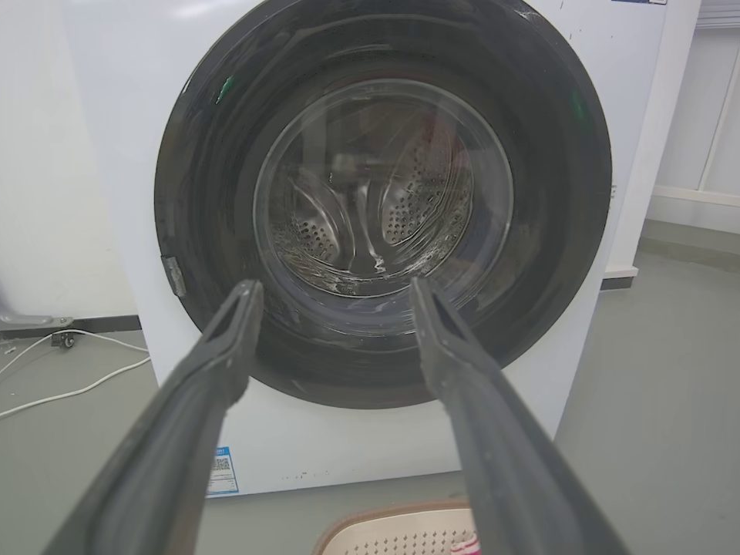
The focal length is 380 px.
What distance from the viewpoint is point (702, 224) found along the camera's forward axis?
164.2cm

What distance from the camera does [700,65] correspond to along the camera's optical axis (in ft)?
4.598

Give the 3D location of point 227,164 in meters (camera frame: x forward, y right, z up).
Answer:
(0.378, -0.147, 0.116)

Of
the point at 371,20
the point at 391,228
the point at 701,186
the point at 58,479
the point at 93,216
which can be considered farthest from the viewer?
the point at 701,186

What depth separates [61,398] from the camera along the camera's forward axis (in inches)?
33.45

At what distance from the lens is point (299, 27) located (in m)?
0.324

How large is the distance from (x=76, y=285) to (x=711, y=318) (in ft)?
6.081

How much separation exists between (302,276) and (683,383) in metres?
0.948

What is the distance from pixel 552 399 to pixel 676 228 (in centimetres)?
152.0

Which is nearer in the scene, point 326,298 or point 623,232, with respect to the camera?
point 326,298

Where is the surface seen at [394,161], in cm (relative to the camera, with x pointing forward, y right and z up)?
(45.9, 2.9, 14.1)

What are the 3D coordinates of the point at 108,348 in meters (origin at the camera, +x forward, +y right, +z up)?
(1.024, -0.743, -0.204)

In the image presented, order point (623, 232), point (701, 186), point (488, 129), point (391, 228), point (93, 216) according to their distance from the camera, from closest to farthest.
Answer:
point (488, 129)
point (391, 228)
point (93, 216)
point (623, 232)
point (701, 186)

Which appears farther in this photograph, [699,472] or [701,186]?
[701,186]

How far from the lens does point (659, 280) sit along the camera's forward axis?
1373 millimetres

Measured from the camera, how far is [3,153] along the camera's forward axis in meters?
0.824

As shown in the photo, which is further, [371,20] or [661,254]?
[661,254]

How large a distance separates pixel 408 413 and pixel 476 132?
407mm

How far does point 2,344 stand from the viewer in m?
1.016

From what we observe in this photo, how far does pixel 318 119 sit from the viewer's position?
15.84 inches

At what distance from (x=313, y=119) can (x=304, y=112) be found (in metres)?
0.014

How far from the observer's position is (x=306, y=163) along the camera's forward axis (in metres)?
0.436

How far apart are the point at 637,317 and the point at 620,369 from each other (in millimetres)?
296
